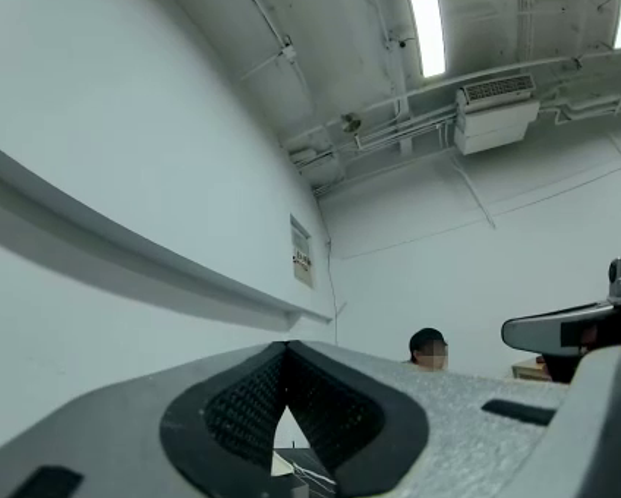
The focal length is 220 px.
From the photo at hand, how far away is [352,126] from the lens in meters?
1.799

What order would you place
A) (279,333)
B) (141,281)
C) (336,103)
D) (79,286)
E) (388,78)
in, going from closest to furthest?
(79,286)
(141,281)
(279,333)
(388,78)
(336,103)

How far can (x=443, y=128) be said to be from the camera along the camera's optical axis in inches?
87.18

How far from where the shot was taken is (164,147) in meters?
0.684

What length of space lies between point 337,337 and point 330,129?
2120 mm

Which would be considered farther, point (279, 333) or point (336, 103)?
point (336, 103)

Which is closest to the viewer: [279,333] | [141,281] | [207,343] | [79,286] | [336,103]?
[79,286]

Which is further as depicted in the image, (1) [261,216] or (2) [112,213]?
(1) [261,216]

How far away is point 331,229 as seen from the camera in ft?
8.880

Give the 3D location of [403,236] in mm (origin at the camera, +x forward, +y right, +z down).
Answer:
(2361, 1013, -128)

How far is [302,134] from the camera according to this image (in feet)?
6.474

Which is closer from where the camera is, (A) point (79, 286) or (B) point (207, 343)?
(A) point (79, 286)

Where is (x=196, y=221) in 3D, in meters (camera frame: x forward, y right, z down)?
(0.787, -0.441, -0.104)

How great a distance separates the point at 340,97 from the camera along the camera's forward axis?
1.971 metres

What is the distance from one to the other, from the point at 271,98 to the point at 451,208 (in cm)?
217.2

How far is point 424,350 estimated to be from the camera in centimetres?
117.6

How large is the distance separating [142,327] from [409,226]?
247.4 centimetres

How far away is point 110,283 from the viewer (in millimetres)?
537

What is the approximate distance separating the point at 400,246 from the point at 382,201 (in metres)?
0.611

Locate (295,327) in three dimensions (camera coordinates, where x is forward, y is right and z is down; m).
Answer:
(1.612, -0.107, 0.586)

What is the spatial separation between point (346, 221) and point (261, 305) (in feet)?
5.419

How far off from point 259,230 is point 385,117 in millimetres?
1973

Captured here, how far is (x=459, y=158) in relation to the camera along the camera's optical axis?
2402mm
